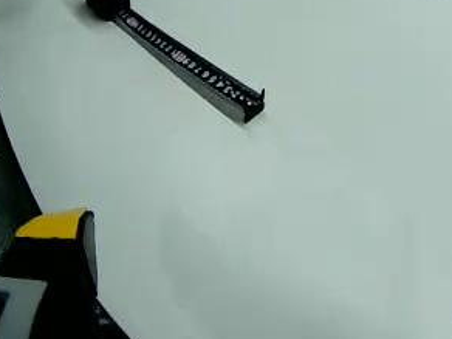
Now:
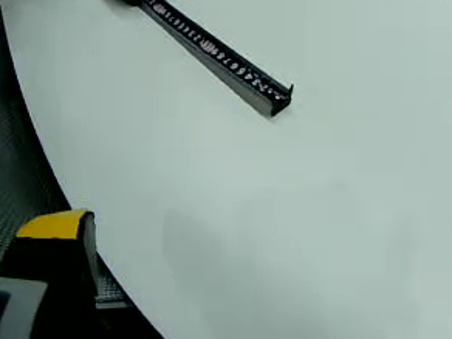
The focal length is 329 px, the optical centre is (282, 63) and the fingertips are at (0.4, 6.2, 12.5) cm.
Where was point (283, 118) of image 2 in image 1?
[258, 124]
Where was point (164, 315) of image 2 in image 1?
[149, 332]
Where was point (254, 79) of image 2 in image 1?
[226, 87]
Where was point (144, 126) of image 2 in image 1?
[119, 139]
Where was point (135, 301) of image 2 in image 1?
[118, 321]
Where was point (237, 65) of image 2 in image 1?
[208, 74]
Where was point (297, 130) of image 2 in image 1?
[278, 137]
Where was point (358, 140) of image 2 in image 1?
[338, 143]
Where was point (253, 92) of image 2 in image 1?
[225, 99]
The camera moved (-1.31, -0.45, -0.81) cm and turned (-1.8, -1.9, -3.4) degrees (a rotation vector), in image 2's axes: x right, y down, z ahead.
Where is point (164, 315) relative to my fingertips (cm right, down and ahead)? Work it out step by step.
Same point in image 1: (149, 332)
Lens distortion: too large to triangulate
Depth ≈ 15.2 cm
Right of the camera ≈ -7.4 cm
Down from the camera ≈ 15.8 cm
Offset = (right, down, depth) - fingertips = (-7.4, 15.8, 15.2) - (0.4, 6.2, 12.5) = (-7.8, 9.6, 2.7) cm
Between the fingers? no
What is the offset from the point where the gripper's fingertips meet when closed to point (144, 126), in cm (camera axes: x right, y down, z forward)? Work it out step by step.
Same point in image 1: (119, 139)
Lens distortion: too large to triangulate
Depth ≈ 25.9 cm
Right of the camera ≈ -11.8 cm
Down from the camera ≈ 5.3 cm
Offset = (right, down, depth) - fingertips = (-11.8, 5.3, 25.9) - (0.4, 6.2, 12.5) = (-12.2, -0.9, 13.4) cm
Between the fingers? no
